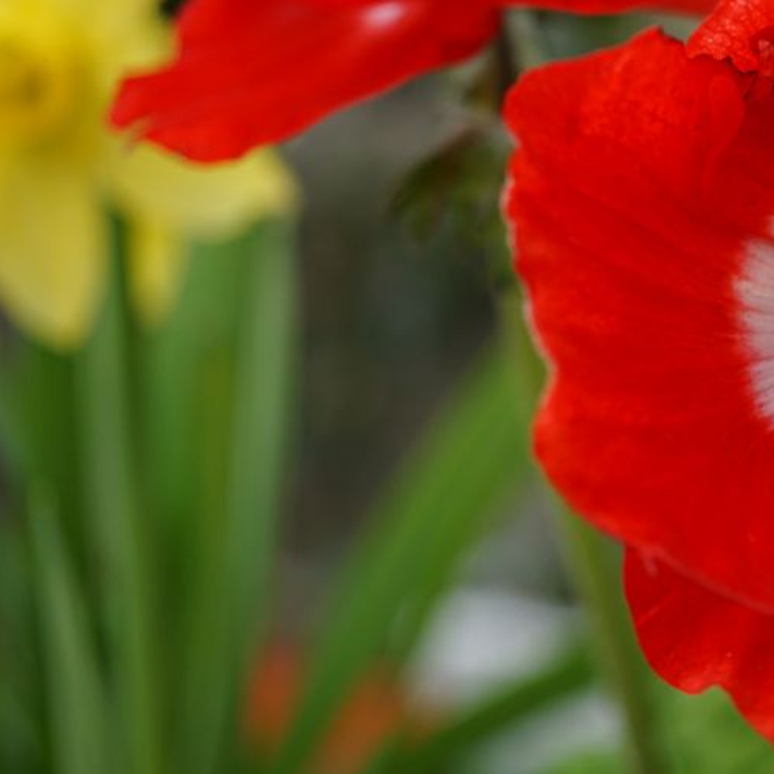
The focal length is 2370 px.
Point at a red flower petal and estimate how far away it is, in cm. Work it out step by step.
Position in the image: (667, 317)
Edges: (605, 55), (740, 596)
Apparent size = sqrt((740 - 605)^2 + (596 - 55)^2) = 558 px
True size: about 4.7 cm
Depth = focal length * true size / apparent size = 2370 * 4.7 / 558 = 20.0 cm
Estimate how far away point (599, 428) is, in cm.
19.3
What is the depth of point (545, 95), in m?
0.20
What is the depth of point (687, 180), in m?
0.21
